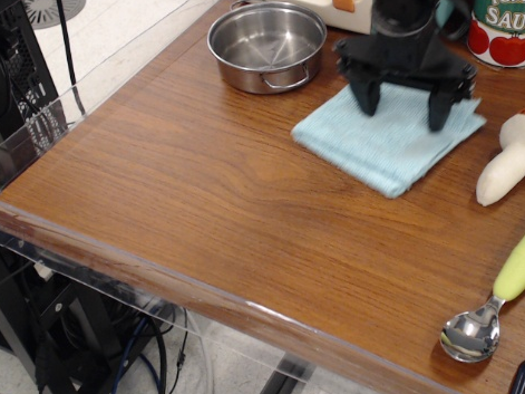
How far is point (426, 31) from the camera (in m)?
0.459
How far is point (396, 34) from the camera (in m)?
0.431
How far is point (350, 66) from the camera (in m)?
0.494
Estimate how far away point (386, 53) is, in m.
0.462
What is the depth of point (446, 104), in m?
0.480
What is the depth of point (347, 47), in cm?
48.5
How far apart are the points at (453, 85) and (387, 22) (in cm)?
7.3
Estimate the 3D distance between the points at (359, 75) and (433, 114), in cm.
6.1
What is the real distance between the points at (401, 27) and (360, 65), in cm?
6.9
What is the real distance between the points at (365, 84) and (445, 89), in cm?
5.9
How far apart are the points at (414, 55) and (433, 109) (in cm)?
5.2
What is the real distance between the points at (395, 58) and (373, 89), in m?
0.059
